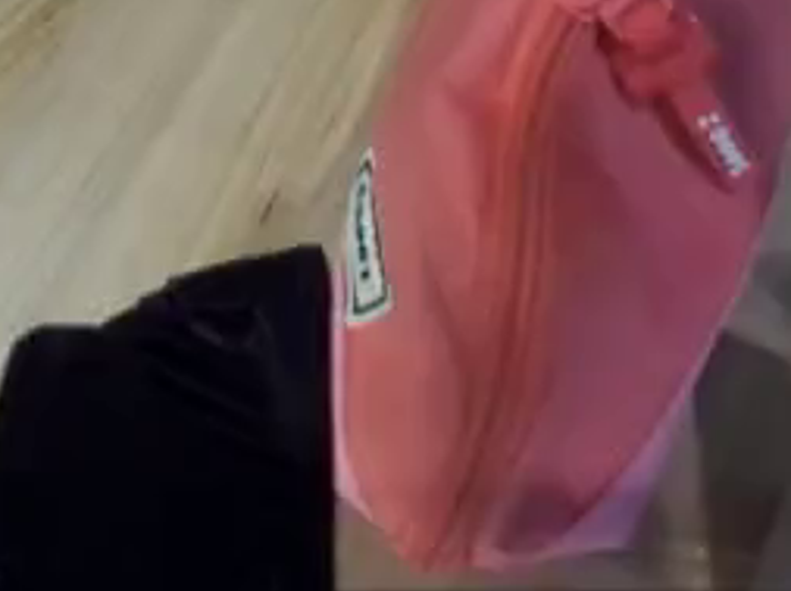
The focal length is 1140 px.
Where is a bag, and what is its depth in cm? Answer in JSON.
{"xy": [561, 198], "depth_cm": 19.5}
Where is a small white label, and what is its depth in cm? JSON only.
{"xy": [357, 236], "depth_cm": 21.6}
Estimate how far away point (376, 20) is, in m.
0.32
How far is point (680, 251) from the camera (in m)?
0.21
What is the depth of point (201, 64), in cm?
31.9
